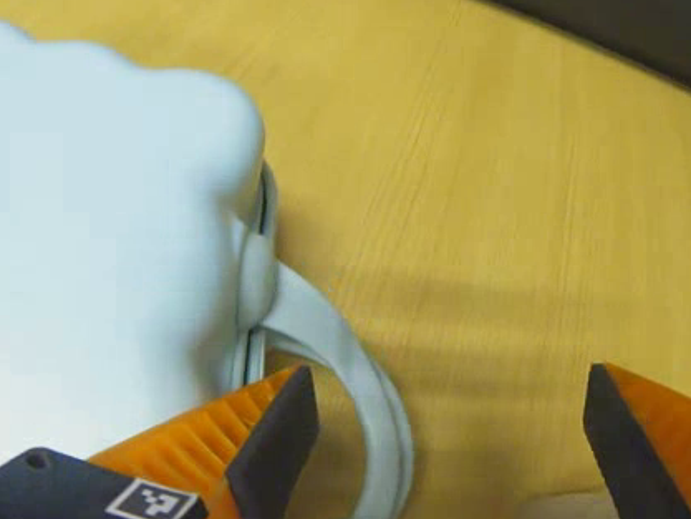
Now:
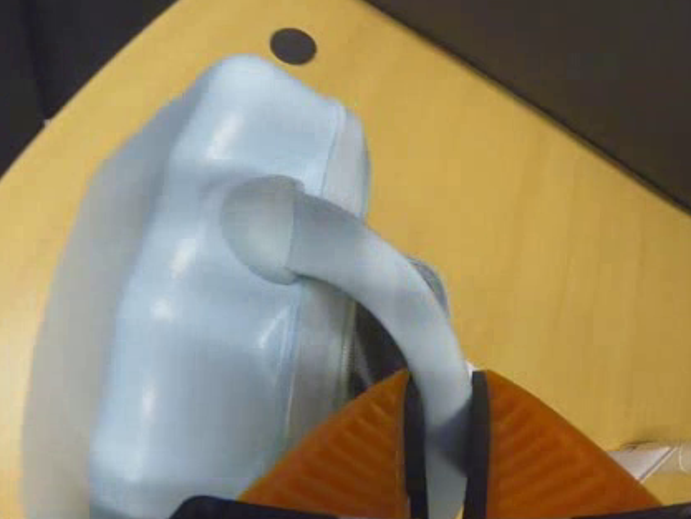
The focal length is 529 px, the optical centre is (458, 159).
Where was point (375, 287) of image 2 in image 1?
moved
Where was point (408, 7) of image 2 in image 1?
out of view
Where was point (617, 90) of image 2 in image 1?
out of view
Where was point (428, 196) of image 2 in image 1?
[332, 107]
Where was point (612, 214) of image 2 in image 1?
[634, 118]
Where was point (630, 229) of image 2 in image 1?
[667, 136]
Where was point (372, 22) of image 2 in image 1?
out of view
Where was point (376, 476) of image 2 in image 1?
on the gripper
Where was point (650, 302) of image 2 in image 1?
out of view
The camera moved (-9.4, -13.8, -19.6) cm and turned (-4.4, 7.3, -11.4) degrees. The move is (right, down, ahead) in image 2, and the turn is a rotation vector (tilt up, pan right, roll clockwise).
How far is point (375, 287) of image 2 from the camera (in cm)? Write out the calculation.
Match in image 1: it moved, so can't triangulate
Depth ≈ 12.6 cm
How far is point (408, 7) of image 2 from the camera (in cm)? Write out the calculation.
Match in image 1: out of view, so can't triangulate
Depth ≈ 61.5 cm
